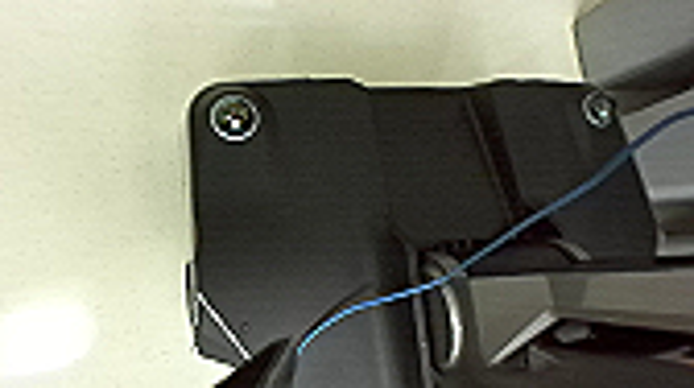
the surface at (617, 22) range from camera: 88.8 centimetres
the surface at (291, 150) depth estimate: 44.5 centimetres
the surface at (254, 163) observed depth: 43.2 centimetres
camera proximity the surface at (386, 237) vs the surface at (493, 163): the surface at (386, 237)
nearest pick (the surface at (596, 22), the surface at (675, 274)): the surface at (675, 274)
